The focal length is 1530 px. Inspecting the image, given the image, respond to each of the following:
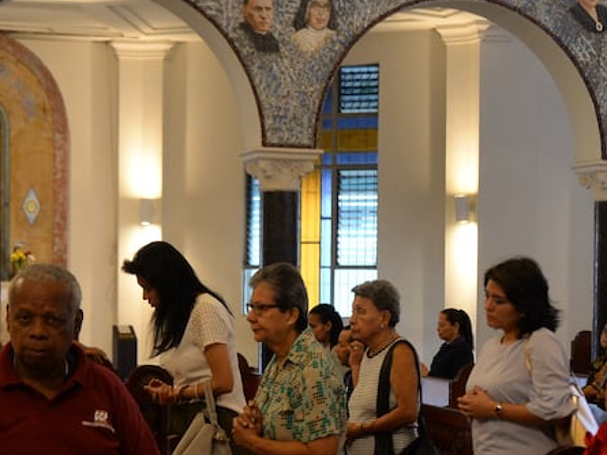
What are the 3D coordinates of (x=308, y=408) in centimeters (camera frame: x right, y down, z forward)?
(2, 54, 459)

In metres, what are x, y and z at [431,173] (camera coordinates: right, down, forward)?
(1.42, -0.59, 17.05)

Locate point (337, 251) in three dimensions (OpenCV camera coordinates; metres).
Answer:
(0.40, 0.28, 17.78)

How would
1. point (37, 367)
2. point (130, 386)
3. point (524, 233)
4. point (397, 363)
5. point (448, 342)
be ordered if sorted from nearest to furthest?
point (37, 367) → point (397, 363) → point (130, 386) → point (448, 342) → point (524, 233)

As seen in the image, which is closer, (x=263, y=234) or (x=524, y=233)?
(x=263, y=234)

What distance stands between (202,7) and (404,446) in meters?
6.92

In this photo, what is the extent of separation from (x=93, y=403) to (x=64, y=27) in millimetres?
15176

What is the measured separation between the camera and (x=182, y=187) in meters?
18.1

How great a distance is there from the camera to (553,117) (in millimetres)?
16636

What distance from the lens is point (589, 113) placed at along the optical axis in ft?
42.8

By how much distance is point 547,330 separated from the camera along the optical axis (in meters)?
5.23

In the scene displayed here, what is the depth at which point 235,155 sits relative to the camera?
58.8ft

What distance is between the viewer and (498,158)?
1654cm

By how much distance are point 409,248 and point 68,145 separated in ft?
14.2

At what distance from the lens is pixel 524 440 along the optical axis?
5.18 m

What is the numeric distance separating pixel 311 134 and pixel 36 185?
661 centimetres

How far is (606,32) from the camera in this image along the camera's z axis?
42.5ft

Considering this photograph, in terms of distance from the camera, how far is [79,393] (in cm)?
341

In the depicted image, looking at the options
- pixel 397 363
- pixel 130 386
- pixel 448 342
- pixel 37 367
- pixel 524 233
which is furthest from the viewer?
pixel 524 233

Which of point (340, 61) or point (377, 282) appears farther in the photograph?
point (340, 61)

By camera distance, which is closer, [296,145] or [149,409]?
[149,409]

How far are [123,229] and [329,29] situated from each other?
6.50 metres

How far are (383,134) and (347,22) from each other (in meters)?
5.00
